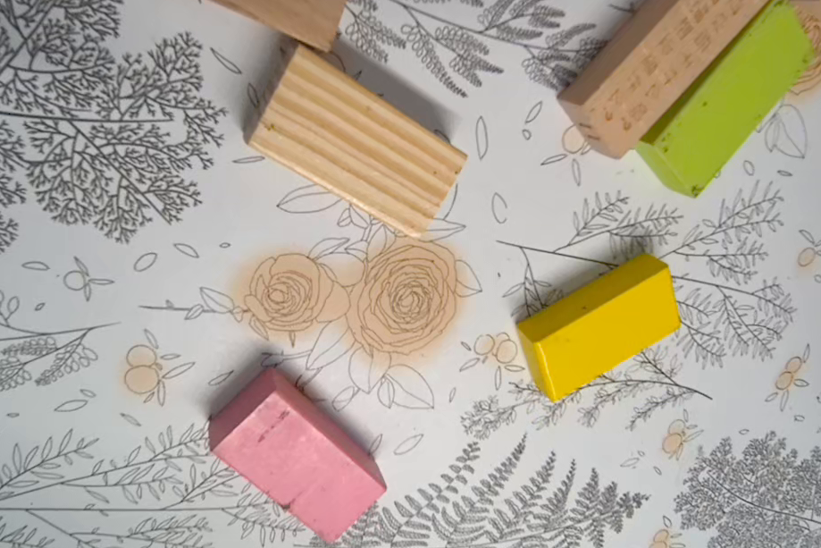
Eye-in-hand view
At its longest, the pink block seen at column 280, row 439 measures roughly 6.2 centimeters.
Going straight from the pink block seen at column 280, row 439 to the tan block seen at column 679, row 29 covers 17.5 centimeters.
